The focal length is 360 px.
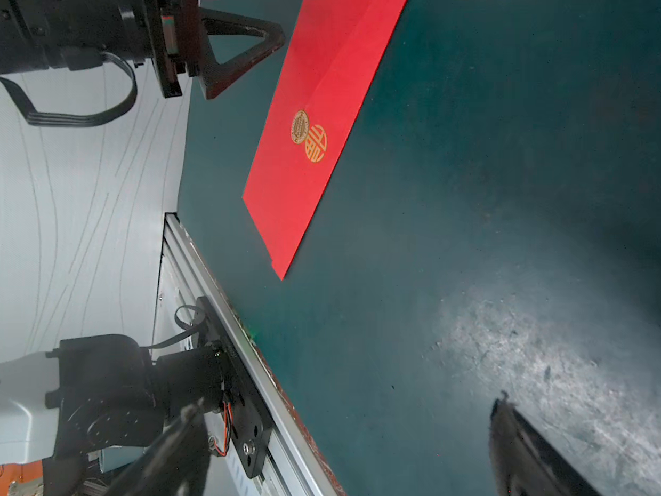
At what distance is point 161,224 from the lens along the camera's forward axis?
58.4 cm

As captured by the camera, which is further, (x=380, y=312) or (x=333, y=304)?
(x=333, y=304)

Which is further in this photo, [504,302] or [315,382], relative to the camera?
[315,382]

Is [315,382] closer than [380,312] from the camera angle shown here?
No

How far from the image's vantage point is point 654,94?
0.113 metres

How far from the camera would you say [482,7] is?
0.519 feet

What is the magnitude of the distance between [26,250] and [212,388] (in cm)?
35.3

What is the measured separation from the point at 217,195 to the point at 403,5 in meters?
0.289

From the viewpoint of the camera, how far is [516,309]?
0.503 ft

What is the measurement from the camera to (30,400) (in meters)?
0.275

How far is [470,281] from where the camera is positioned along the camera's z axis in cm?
17.0

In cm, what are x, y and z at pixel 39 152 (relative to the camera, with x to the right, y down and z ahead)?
(-37.2, -11.5, 46.4)

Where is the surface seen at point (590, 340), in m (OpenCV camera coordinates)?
(0.097, 0.032, 0.132)

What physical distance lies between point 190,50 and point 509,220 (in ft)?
0.630

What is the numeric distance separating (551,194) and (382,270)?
100 millimetres

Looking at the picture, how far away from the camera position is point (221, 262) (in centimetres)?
41.0

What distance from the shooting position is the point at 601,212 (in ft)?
0.417

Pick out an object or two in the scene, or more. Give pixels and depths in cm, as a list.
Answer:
- red envelope [336,77]: 24.3 cm
